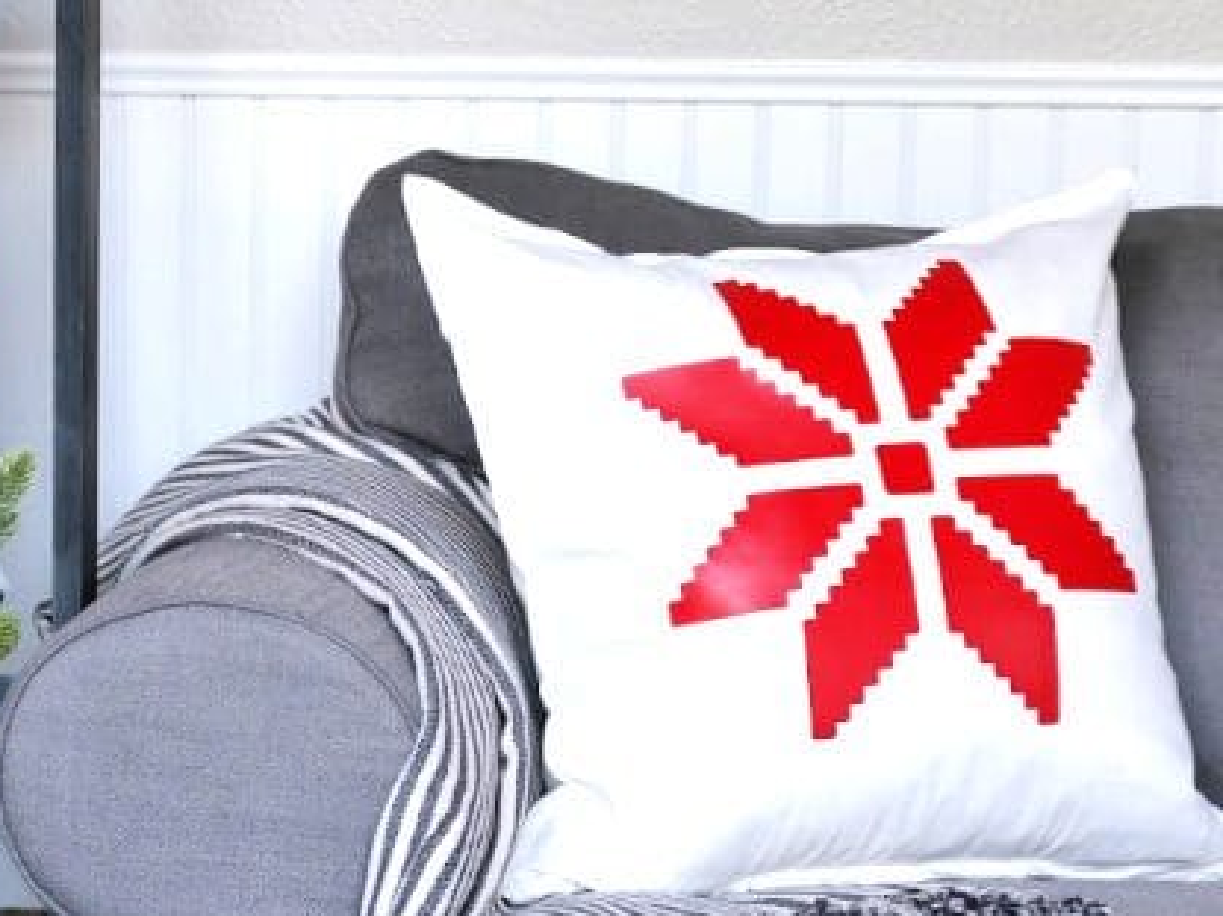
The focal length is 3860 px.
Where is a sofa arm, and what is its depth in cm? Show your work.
Position in the image: (201, 746)
Edge pixels: (39, 890), (366, 602)
Apparent size = √((366 − 39)² + (890 − 602)²) = 436 px
Physical size ≈ 26.2 cm
Depth = focal length × physical size ÷ apparent size = 3860 × 26.2 ÷ 436 = 232.0 cm
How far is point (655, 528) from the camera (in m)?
2.496
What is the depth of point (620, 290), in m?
2.565
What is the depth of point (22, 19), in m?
3.155
